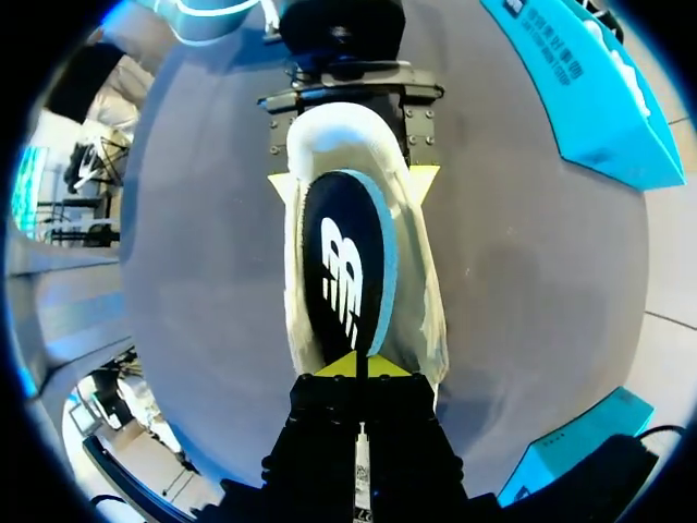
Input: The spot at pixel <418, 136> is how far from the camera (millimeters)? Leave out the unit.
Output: 133
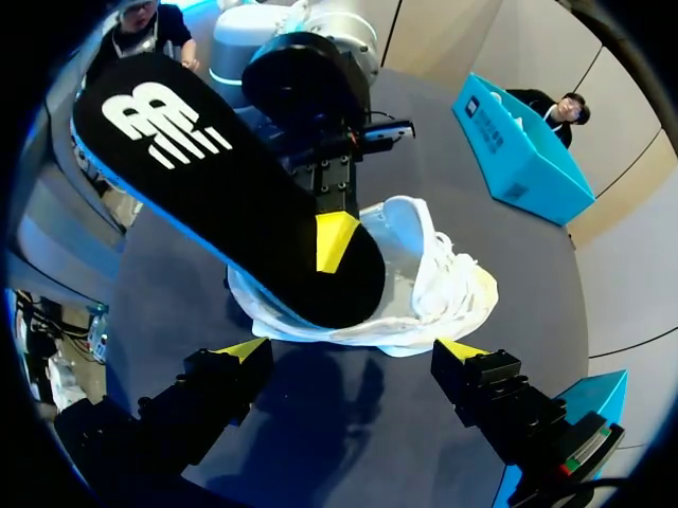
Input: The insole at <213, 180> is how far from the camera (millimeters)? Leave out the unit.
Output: 68
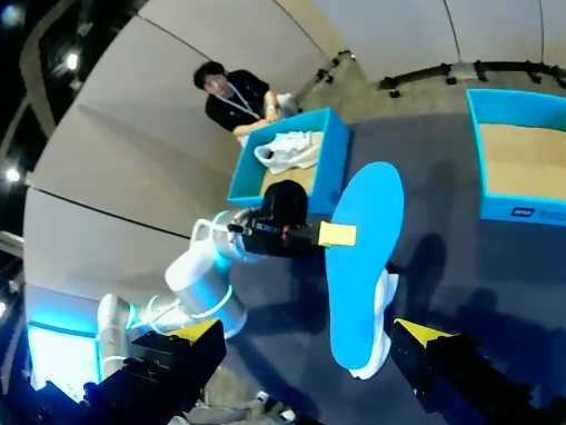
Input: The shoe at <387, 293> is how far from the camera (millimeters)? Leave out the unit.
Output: 479
